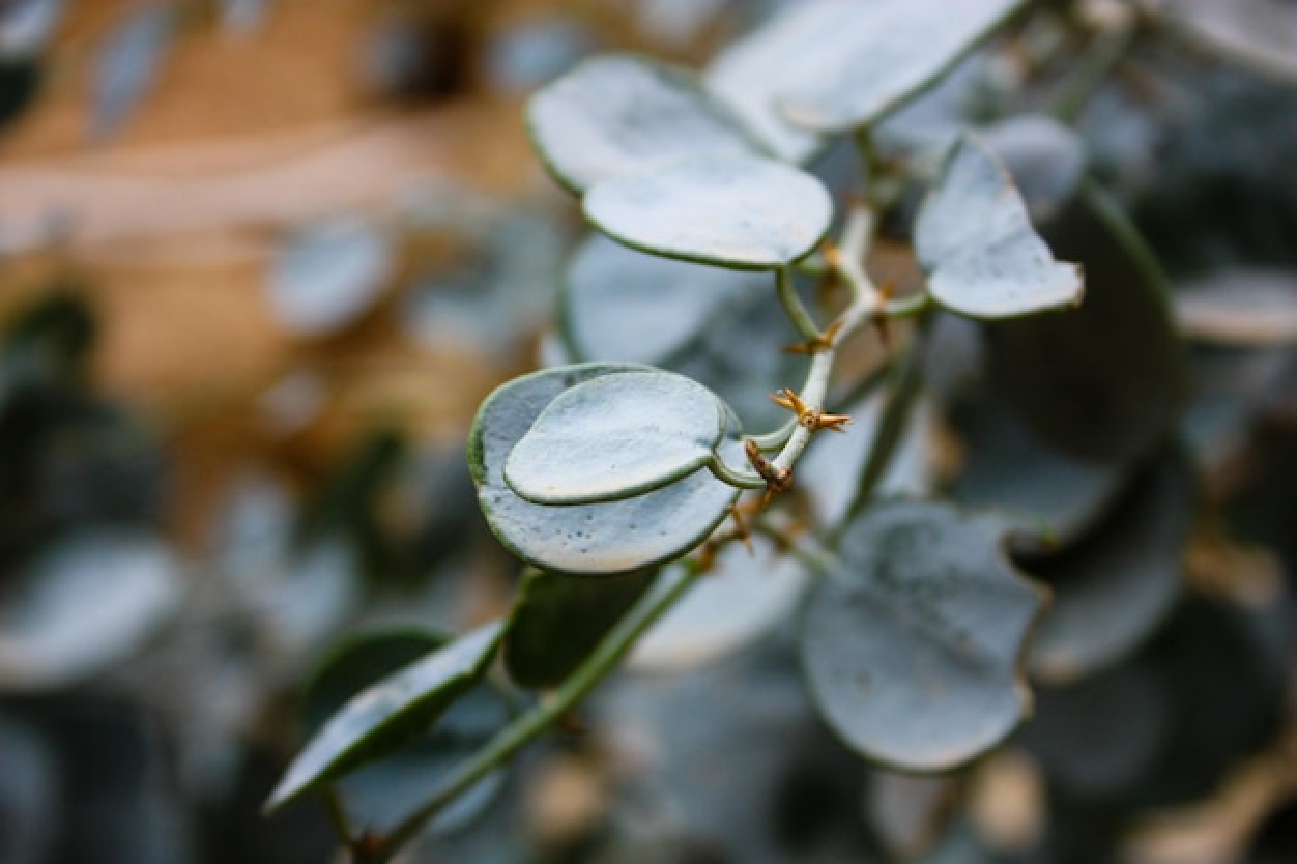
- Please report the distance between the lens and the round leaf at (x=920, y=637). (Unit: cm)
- about 29.2cm
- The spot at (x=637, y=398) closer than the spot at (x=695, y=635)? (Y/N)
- Y
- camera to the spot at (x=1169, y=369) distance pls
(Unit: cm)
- about 32.9cm
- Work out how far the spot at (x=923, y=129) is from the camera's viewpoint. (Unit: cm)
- about 33.4cm
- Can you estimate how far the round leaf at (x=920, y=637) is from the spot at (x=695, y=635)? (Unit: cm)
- about 5.4cm
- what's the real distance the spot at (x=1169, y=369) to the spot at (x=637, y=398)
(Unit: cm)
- about 12.9cm
